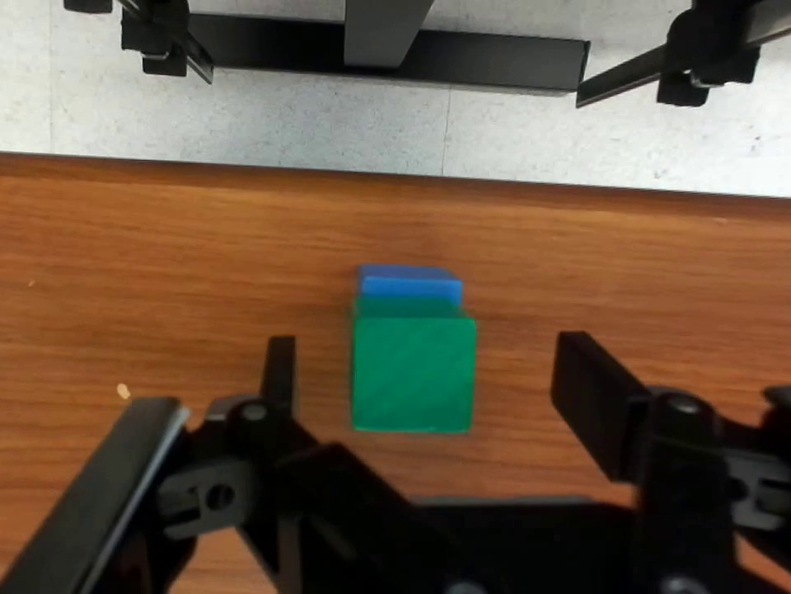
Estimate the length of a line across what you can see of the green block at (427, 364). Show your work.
Real span ≈ 2.9 cm
Edges: (351, 363), (473, 366)
Span in pixels = √((473 − 351)² + (366 − 363)²) = 122 px
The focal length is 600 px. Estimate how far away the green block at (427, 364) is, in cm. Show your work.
Depth = focal length × real span ÷ span in pixels = 600 × 2.9 ÷ 122 = 14.3 cm
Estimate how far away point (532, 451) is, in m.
0.21
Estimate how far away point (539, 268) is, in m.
0.20
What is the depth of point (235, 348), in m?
0.21
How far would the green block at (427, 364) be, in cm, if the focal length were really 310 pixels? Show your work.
Depth = focal length × real span ÷ span in pixels = 310 × 2.9 ÷ 122 = 7.4 cm
